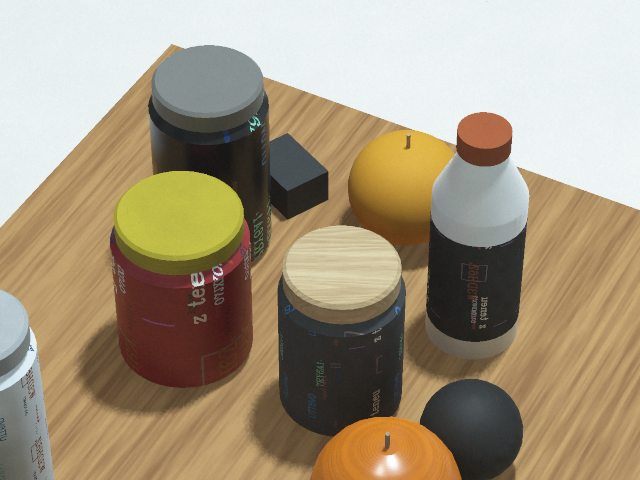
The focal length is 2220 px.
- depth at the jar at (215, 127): 4.1ft
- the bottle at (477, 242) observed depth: 4.0ft
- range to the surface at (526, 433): 4.1ft
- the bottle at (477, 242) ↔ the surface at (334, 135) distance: 0.8ft
